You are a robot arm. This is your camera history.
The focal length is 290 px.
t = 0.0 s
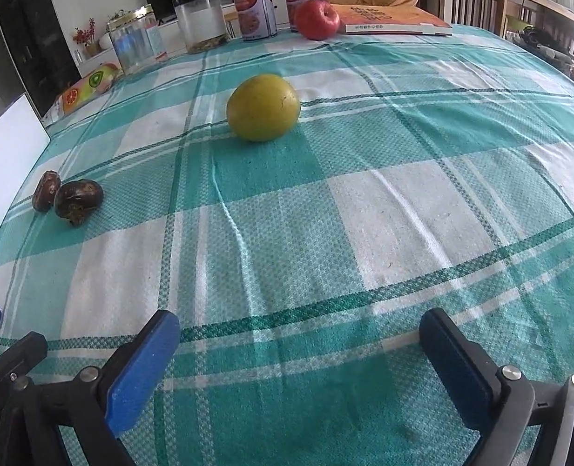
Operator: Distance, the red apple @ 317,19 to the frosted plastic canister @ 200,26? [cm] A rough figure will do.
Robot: That's roughly 21cm.
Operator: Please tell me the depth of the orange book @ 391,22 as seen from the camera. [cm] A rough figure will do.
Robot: About 35cm.
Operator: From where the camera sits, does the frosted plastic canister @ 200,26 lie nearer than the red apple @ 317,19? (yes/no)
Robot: no
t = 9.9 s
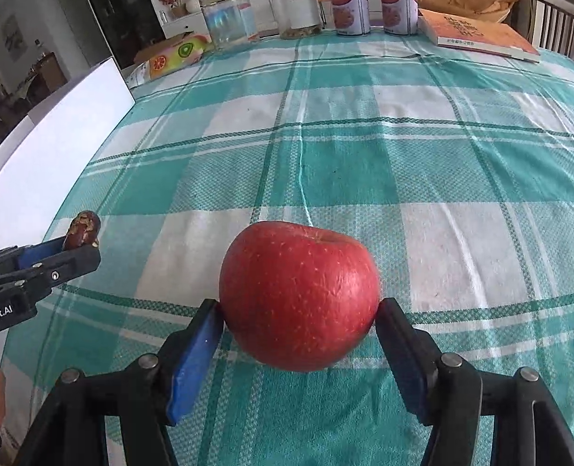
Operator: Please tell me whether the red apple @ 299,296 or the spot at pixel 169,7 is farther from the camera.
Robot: Farther: the spot at pixel 169,7
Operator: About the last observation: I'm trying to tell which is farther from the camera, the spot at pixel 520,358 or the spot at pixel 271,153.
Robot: I think the spot at pixel 271,153.
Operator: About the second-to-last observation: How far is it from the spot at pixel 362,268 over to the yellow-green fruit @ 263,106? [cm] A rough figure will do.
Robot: I'd say 12cm.
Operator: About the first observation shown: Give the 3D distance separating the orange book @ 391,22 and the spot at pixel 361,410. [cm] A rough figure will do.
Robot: Best guess: 50cm.
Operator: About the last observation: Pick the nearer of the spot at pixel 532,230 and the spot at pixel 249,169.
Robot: The spot at pixel 532,230, it seems.
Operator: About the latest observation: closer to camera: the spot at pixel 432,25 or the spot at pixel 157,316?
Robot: It's the spot at pixel 157,316.
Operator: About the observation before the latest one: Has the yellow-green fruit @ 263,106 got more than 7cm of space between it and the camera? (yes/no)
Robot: yes
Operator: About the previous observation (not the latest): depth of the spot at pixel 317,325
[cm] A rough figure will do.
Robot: Its depth is about 11cm.
